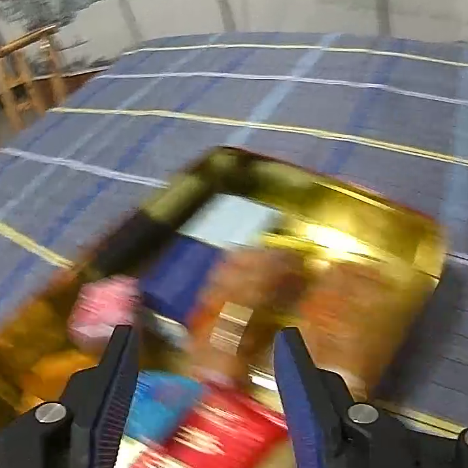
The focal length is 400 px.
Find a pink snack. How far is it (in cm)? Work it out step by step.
Pixel: (104, 316)
Edge pixels: (70, 334), (137, 280)
Apparent size = sqrt((137 - 70)^2 + (334 - 280)^2) = 86 px
True size ≈ 5.0 cm
Depth = focal length * true size / apparent size = 400 * 5.0 / 86 = 23.3 cm
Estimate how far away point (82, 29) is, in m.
1.581
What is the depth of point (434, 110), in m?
0.341
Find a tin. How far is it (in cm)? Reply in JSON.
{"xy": [412, 227], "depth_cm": 20.5}
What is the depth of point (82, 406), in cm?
8.0
